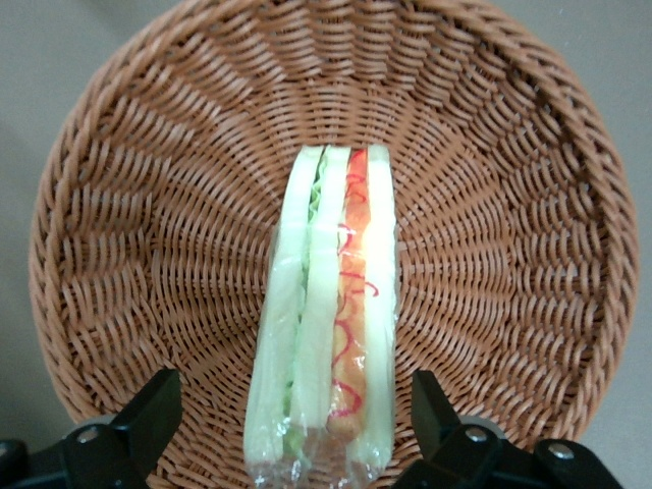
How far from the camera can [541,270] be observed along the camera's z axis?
222 mm

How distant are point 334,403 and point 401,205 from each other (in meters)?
0.131

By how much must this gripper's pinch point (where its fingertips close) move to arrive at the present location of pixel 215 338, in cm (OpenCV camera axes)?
(-5.5, 0.0, 7.0)

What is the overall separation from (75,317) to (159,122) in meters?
0.108

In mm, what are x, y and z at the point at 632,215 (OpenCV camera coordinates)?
(146, -16, 189)

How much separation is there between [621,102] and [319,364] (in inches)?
9.75

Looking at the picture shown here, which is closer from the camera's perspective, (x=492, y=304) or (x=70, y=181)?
(x=70, y=181)

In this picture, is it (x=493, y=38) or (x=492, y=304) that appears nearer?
(x=493, y=38)

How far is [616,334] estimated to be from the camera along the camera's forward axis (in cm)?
19.4

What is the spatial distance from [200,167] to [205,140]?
16mm

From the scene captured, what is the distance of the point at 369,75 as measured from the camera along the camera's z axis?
221 millimetres

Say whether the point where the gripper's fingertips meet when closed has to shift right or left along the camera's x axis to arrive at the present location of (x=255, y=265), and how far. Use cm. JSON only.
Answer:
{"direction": "left", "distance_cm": 3.1}

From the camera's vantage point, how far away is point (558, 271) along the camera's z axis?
0.701 feet

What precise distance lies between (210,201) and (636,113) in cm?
26.3

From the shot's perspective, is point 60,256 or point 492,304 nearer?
point 60,256

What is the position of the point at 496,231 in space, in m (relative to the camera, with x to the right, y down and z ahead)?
(0.098, -0.010, 0.229)

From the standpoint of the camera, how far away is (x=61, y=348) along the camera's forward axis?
191 millimetres

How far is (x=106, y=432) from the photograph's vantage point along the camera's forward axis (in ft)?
0.349

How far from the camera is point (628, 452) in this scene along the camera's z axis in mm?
262

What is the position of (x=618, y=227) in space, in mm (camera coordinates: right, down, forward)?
(138, -10, 186)

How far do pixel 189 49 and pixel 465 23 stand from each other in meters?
0.130

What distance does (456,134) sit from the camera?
22.5 cm

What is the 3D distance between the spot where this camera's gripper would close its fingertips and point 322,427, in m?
0.042

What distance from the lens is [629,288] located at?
19.2 cm

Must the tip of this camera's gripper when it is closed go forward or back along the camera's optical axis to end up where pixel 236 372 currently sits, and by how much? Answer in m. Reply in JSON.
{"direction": "forward", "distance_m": 0.072}
